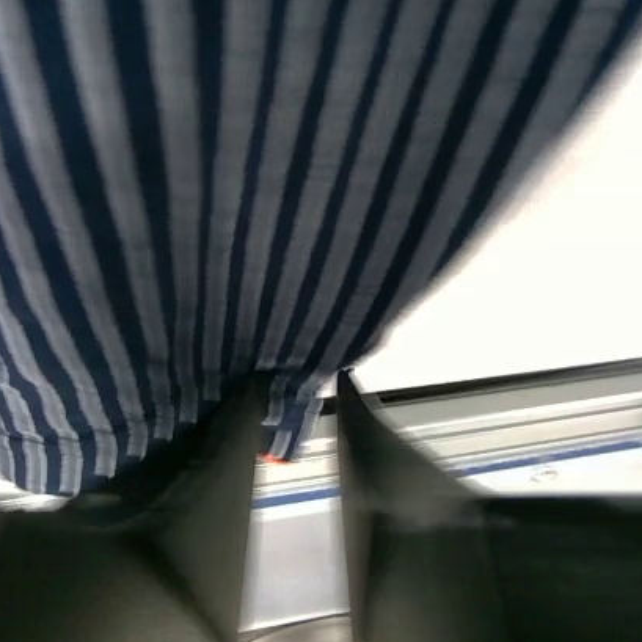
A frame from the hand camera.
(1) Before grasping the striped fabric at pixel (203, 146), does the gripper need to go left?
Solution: yes
